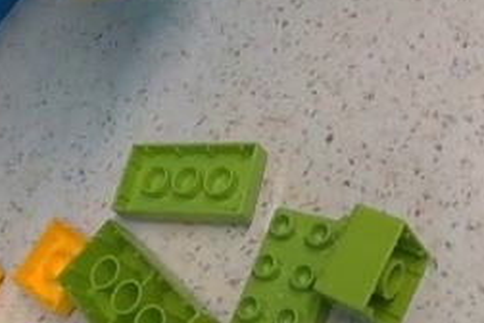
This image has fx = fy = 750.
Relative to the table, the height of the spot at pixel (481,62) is 0.000 m.
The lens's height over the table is 0.246 m.
